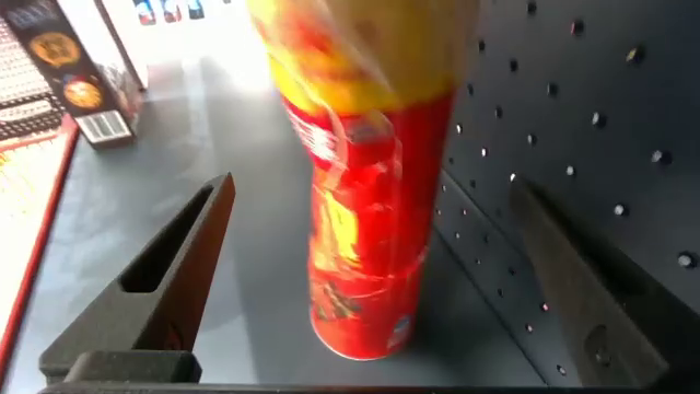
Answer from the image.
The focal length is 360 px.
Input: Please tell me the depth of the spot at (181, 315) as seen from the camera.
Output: around 82mm
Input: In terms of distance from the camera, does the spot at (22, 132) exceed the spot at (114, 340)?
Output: yes
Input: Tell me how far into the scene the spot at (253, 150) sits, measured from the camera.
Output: around 362mm
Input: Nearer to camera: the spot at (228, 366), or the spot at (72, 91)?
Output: the spot at (228, 366)
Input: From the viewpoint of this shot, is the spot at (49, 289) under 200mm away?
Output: no
